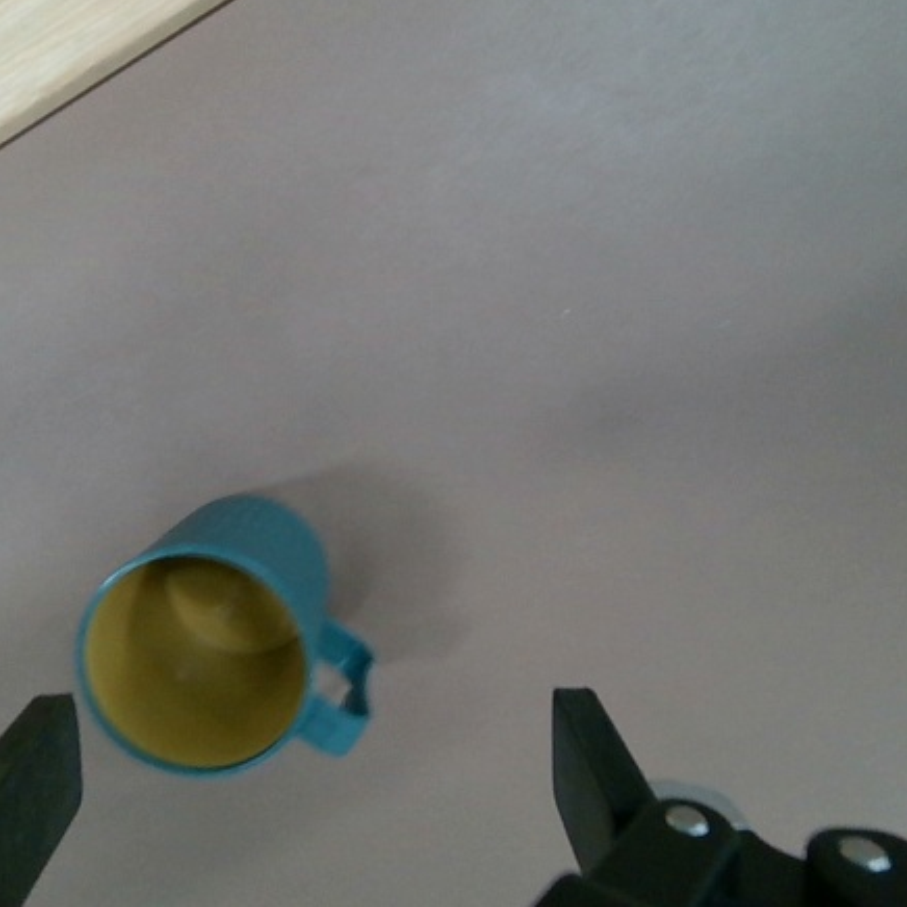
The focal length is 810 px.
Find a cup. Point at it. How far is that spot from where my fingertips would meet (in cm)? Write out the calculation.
Where the fingertips would meet: pixel (316, 704), depth ≈ 16.4 cm
Cup: pixel (209, 635), depth ≈ 36.4 cm
Forward = object depth - fingertip depth = 36.4 - 16.4 = 20.0 cm
Right of the fingertips ≈ -6.2 cm
Down from the fingertips ≈ 4.2 cm
Straight-line distance = sqrt(forward^2 + right^2 + down^2) = sqrt(20.0^2 + (-6.2)^2 + 4.2^2) = 21.4 cm
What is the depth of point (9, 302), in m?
0.358
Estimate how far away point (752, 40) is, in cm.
33.2
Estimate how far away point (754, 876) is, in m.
0.099
